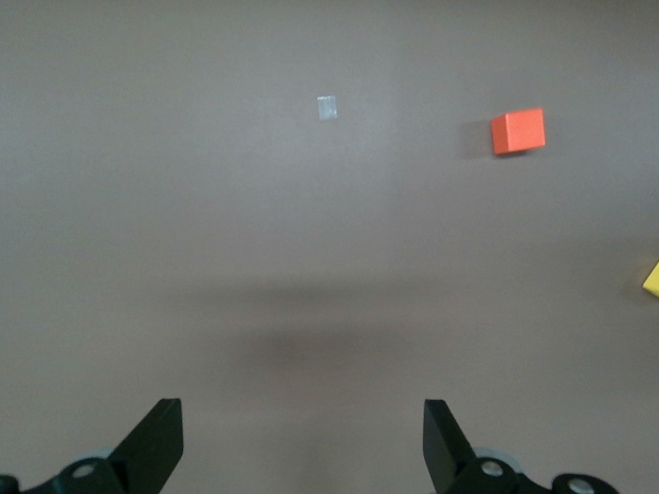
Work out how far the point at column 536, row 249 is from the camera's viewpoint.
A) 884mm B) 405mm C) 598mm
C
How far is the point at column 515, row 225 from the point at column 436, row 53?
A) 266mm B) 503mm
A
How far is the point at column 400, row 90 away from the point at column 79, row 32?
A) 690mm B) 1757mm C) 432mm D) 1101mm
C
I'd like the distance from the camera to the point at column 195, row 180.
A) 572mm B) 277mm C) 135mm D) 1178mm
A
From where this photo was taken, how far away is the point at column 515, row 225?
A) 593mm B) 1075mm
A
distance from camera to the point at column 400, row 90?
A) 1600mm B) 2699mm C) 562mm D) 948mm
C
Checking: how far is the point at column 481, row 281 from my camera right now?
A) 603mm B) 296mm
A
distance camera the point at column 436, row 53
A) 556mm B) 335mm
A
